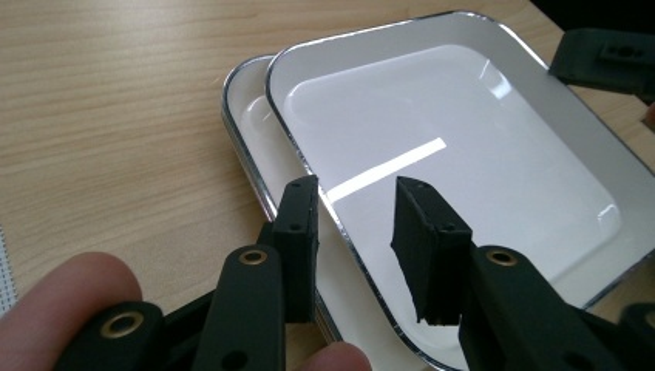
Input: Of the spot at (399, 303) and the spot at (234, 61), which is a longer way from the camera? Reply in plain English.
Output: The spot at (234, 61) is the farther one.
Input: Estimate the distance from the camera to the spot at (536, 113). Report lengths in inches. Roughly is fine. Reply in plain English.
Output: I'd say 8 inches.
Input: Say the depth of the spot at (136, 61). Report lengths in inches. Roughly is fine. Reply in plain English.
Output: Depth: 6 inches.
